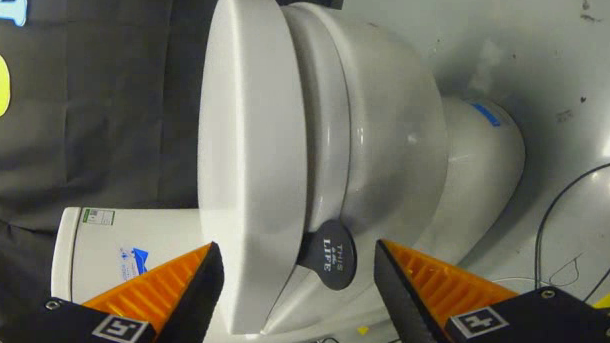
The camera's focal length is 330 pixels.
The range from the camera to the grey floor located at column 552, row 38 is 35 cm.
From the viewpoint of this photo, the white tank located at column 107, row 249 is 46 cm away.
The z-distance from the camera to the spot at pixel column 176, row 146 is 108 cm.
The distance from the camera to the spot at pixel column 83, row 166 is 99 cm.
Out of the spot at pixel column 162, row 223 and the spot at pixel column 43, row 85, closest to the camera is the spot at pixel column 162, row 223.
